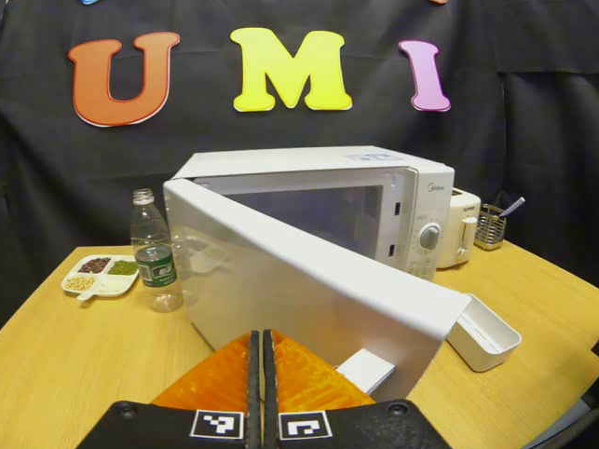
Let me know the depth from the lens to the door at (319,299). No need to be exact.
14 centimeters.
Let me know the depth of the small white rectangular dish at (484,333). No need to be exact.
35 centimeters.
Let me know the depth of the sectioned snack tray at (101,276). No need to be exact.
46 centimeters.
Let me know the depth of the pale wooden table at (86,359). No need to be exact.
28 centimeters.
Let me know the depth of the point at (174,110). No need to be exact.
64 centimeters.
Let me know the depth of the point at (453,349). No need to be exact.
34 centimeters.
